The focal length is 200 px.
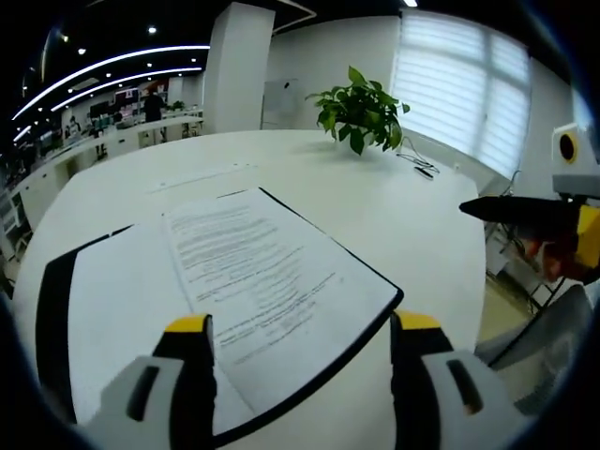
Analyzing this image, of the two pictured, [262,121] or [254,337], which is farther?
[262,121]

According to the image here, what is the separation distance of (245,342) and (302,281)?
0.09 meters

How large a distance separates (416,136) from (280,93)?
229.6 centimetres

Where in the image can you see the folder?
[52, 310]

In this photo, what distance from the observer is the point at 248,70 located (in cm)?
204.2

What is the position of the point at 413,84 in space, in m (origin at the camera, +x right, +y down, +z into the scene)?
(1.290, -1.619, 1.578)

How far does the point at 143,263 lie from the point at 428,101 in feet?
8.36

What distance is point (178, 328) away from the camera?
0.244 feet

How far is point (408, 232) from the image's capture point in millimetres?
322

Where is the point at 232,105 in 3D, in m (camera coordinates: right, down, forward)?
(-0.950, -1.633, 2.226)

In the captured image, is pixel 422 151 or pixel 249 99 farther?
pixel 249 99

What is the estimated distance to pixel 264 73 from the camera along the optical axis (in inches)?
87.94

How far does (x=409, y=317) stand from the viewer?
8.5 cm

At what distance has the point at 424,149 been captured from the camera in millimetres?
1815

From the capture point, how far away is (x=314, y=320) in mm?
159

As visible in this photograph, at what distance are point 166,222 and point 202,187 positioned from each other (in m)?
0.14

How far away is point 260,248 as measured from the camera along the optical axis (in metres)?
0.23
